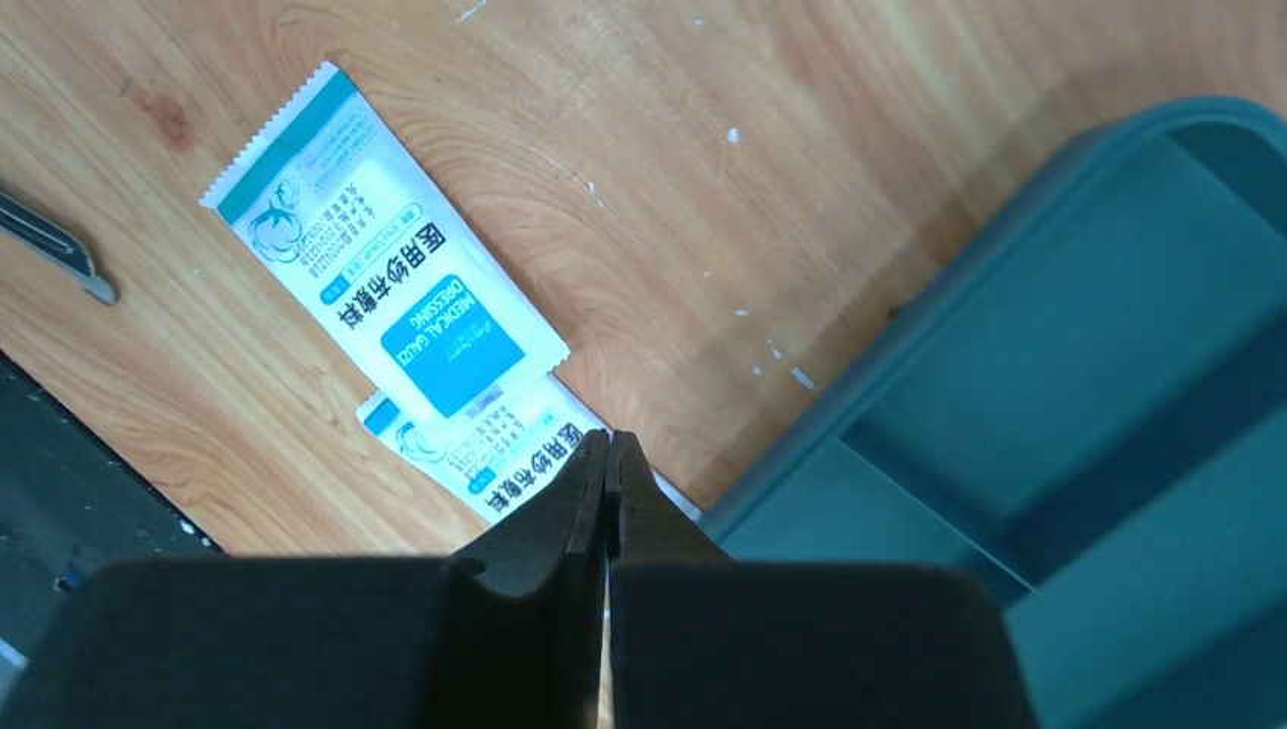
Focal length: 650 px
the plaster packet @ <328, 198> longest dimension (meters):
0.103
distance between the plaster packet @ <328, 198> and the blue label @ <448, 345> (meters):
0.053
estimated depth of the plaster packet @ <328, 198> (meters):
0.185
